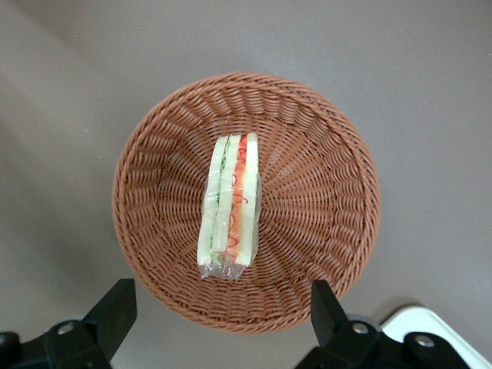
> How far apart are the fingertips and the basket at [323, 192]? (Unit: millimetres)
225 millimetres
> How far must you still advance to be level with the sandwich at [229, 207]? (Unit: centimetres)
11.8 centimetres
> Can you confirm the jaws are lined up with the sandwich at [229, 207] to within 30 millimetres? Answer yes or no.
Yes
